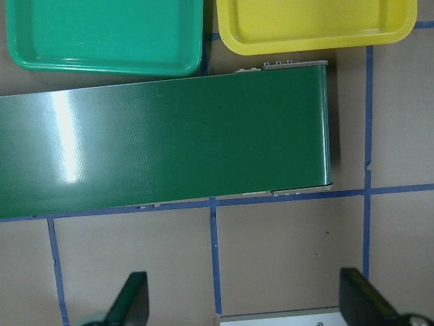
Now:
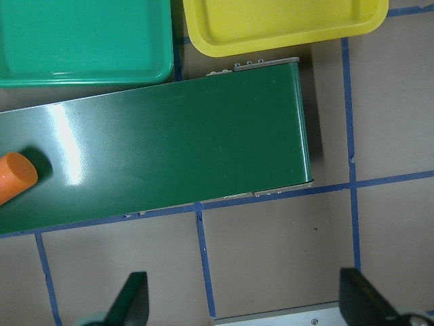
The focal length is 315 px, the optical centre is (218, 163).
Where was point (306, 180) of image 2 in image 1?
[325, 184]
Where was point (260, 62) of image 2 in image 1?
[289, 63]
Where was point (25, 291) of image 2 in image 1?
[32, 276]
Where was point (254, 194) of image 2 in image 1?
[272, 193]
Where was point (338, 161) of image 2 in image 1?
[355, 167]
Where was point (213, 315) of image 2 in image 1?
[220, 312]
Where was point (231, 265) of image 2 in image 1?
[241, 263]
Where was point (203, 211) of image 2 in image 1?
[217, 207]
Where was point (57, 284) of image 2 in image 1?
[65, 271]
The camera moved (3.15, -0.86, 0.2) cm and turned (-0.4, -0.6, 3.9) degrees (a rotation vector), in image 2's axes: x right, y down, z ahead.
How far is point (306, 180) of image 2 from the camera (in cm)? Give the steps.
In image 1: (325, 184)
Lens distortion: small
Corrected for the turn = (325, 184) rotated by (0.4, 0.6, -3.9) degrees = (330, 174)
Disparity in x = 330 - 306 = 24 px
Pixels from centre = 330 - 218 = 112 px
Depth = (focal length × move right - pixels from centre × move ahead) / disparity = (315 × 3.15 - 112 × 0.2) / 24 = (992.25 - 22.4) / 24 = 969.85 / 24 = 40.4 cm
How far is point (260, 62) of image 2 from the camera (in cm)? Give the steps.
In image 1: (289, 63)
Lens distortion: small
Corrected for the turn = (289, 63) rotated by (0.4, 0.6, -3.9) degrees = (286, 56)
Disparity in x = 286 - 260 = 26 px
Pixels from centre = 286 - 218 = 68 px
Depth = (focal length × move right - pixels from centre × move ahead) / disparity = (315 × 3.15 - 68 × 0.2) / 26 = (992.25 - 13.6) / 26 = 978.65 / 26 = 37.6 cm
